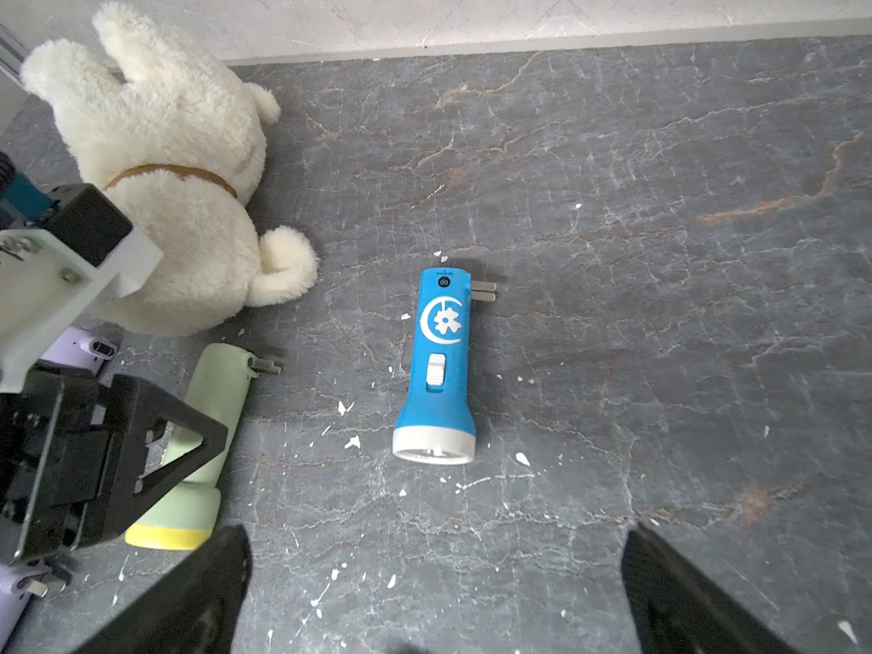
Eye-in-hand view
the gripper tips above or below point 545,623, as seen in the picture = Above.
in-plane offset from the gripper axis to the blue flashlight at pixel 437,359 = Left by 4 mm and down by 34 mm.
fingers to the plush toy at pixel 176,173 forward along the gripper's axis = 229 mm.
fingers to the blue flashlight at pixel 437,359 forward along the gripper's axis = 135 mm.
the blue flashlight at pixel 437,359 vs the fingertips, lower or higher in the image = Higher.
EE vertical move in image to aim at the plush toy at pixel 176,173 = Up.
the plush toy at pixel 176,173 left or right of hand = Left.
